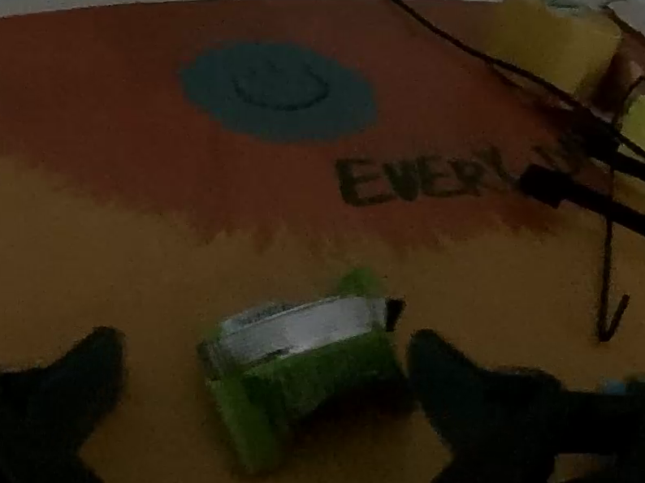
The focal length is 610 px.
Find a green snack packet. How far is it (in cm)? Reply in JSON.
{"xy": [302, 368], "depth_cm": 14.0}
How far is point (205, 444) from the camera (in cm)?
14.7
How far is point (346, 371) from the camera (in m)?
0.143
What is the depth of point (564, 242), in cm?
23.3
